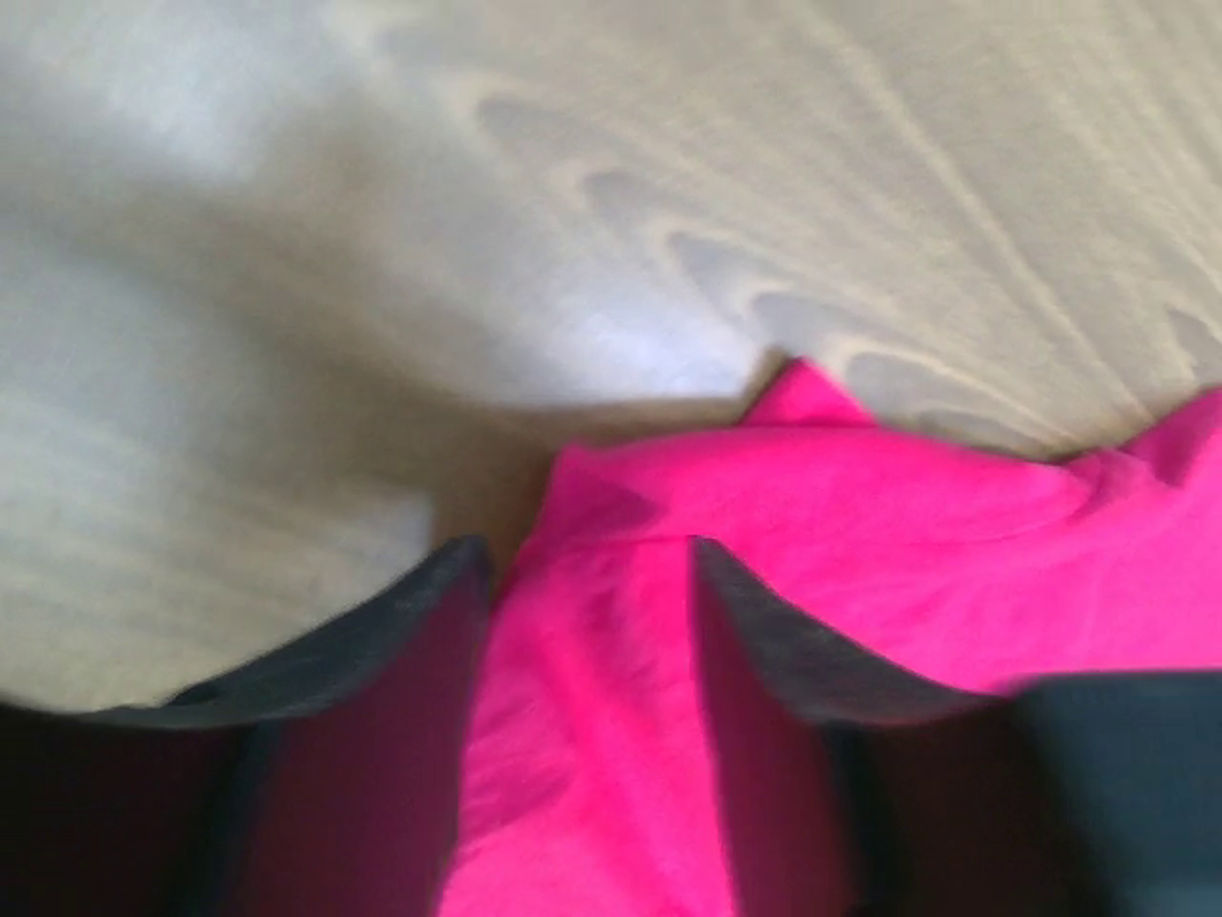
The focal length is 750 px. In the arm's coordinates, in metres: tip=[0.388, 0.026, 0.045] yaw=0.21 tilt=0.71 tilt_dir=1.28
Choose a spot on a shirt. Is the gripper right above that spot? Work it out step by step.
Shirt: pixel (860, 535)
Going straight down, the gripper lands at: (552, 515)
Error right in the image ≈ 0.085 m
Error up in the image ≈ -0.016 m
Image right, in the arm's axes = (cos(yaw), sin(yaw)) = (cos(0.21), sin(0.21)) = (0.978, 0.208)
Image up, in the arm's axes = (-sin(yaw), cos(yaw)) = (-0.208, 0.978)
Move = error right × image right + error up × image up = 0.085 × (0.978, 0.208) + (-0.016) × (-0.208, 0.978) = (0.086, 0.002) m
New position = tip + move = (0.388, 0.026) + (0.086, 0.002) = (0.474, 0.028) m
Distance to move = √(0.086² + 0.002²) = 0.086 m
Lined up (within 0.02 m)? 0.086 ≥ 0.02, so no
